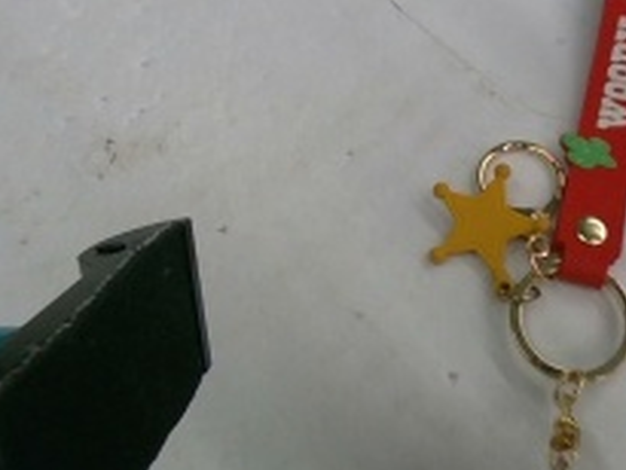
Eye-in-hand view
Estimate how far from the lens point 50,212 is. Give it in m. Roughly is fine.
0.19
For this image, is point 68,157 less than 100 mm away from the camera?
No
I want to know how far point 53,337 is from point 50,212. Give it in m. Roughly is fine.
0.12
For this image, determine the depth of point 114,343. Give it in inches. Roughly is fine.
3
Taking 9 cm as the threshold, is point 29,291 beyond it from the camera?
Yes
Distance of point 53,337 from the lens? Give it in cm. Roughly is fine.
7
